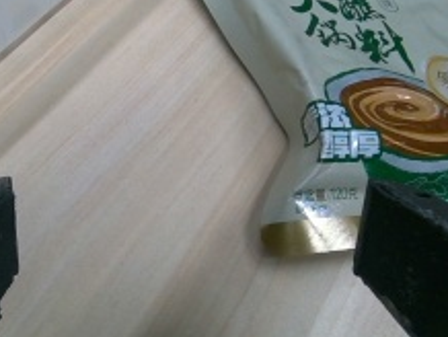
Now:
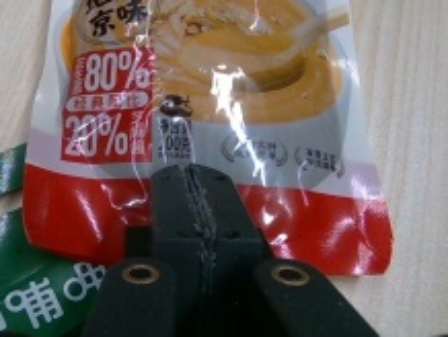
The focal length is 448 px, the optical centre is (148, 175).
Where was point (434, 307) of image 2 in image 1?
out of view
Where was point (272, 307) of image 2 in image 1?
on the gripper
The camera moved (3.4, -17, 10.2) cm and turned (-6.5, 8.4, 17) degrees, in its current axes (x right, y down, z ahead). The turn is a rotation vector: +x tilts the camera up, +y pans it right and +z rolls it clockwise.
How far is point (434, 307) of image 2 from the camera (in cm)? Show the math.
Same point in image 1: out of view, so can't triangulate
Depth by eye: about 11.4 cm
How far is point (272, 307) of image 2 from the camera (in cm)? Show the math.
Same point in image 1: it moves with the camera, so can't triangulate
Depth by eye: about 6.1 cm
